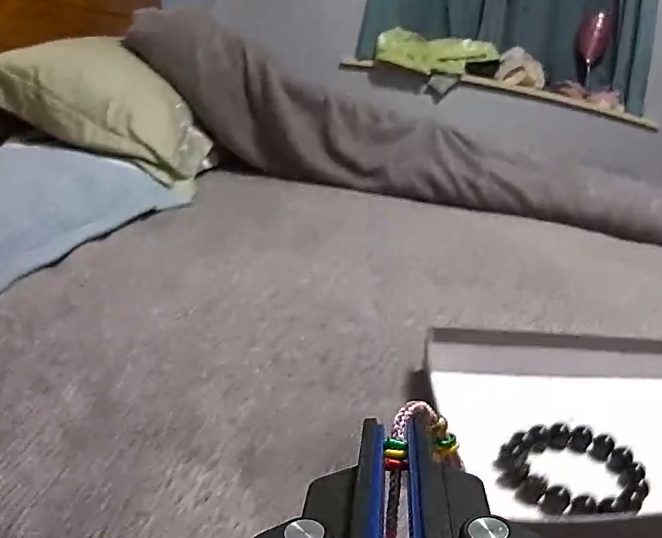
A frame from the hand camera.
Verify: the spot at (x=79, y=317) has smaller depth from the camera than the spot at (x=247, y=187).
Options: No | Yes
Yes
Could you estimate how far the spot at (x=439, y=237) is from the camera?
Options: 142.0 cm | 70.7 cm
70.7 cm
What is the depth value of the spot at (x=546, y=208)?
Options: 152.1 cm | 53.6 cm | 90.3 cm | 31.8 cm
90.3 cm
